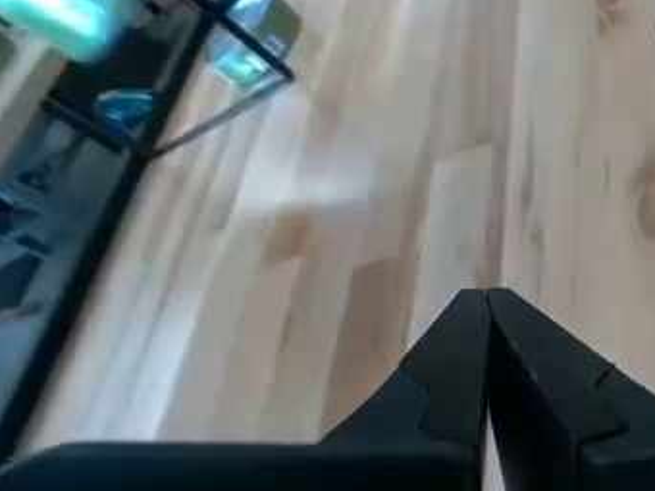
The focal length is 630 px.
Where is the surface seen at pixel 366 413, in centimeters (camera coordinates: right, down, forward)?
(0.4, 1.7, 6.5)

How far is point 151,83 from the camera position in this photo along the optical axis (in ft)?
2.21

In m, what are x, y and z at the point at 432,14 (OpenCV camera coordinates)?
(0.066, -0.145, 0.380)

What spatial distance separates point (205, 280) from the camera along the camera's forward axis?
0.42m

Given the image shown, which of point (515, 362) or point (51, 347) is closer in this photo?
point (515, 362)

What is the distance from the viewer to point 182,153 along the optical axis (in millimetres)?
575

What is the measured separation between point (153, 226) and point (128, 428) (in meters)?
0.19

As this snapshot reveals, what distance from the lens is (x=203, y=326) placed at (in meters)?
0.39

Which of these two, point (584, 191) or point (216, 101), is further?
point (216, 101)

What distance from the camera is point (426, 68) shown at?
0.35 metres

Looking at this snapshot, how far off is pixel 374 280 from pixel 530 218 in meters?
0.08

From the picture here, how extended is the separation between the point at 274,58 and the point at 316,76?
38 mm

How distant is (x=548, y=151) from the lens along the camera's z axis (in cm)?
25.1

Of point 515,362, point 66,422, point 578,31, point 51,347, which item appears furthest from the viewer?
point 51,347

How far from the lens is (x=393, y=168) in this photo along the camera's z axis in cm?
32.7

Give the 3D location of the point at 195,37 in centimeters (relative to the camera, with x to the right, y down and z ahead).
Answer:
(-14.3, -23.2, 71.4)

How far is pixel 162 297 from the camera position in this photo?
453mm

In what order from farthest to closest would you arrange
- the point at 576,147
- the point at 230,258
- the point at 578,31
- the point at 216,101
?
the point at 216,101, the point at 230,258, the point at 578,31, the point at 576,147

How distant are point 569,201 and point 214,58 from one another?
0.39m

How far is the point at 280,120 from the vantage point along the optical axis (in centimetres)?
46.1

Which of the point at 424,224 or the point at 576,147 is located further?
the point at 424,224

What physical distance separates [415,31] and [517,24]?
3.51 inches

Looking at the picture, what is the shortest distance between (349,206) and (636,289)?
0.578ft
